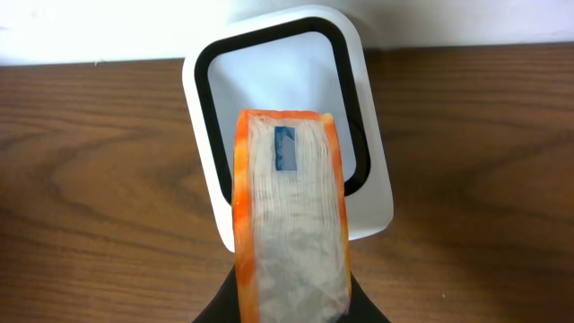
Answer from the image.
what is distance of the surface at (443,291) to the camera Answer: Roughly 182 millimetres.
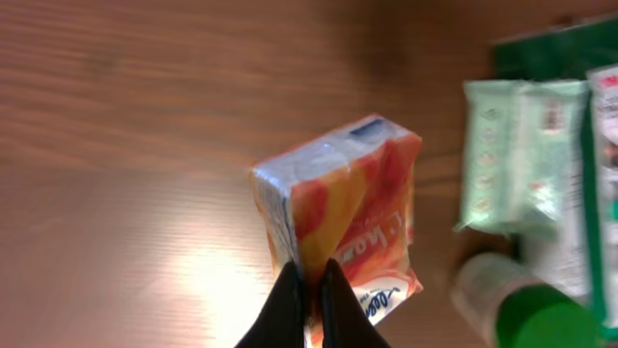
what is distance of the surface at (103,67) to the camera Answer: Roughly 245 millimetres.
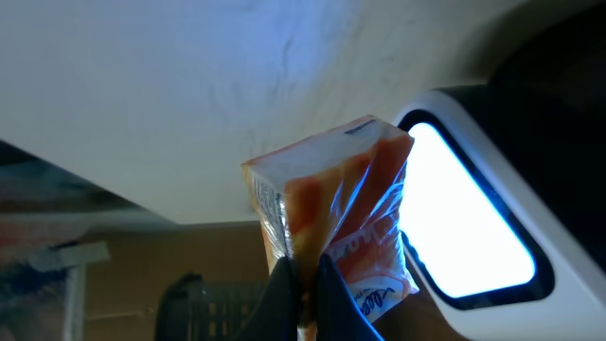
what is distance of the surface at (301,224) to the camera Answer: Roughly 87 millimetres.
